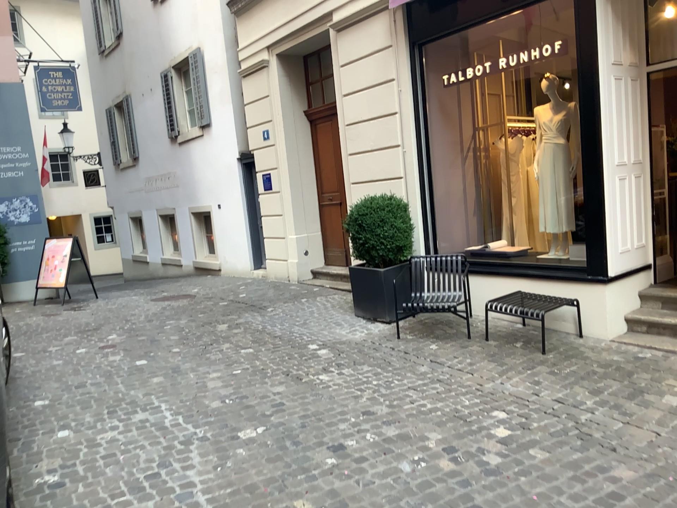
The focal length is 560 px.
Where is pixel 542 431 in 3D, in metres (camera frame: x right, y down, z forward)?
(1.28, 1.08, 3.42)

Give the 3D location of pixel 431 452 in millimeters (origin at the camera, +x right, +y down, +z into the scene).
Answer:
(557, 1122, 3178)

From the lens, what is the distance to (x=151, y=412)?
385 centimetres

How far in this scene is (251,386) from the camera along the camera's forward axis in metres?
4.35

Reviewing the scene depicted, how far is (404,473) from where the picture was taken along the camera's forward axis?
9.67 feet

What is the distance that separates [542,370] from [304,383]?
1885 mm

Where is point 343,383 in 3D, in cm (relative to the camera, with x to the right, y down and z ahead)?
(9, 100, 435)

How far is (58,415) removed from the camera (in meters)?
3.84

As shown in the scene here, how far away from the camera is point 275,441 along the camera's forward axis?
3.36 meters

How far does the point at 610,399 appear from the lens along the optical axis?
3.85 m

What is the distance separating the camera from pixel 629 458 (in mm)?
3082

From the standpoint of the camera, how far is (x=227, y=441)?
338 centimetres

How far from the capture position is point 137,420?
12.2 ft

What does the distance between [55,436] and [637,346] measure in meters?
4.45
